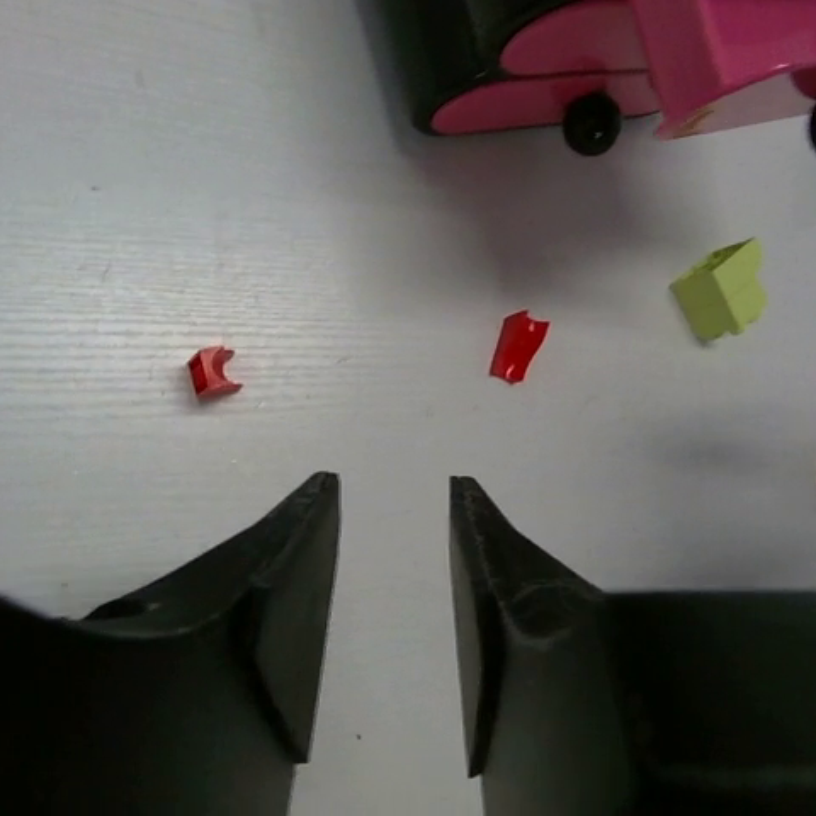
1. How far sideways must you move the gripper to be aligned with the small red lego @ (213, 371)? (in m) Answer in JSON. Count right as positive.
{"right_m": -0.074}
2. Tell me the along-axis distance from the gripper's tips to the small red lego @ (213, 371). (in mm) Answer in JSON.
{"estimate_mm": 96}
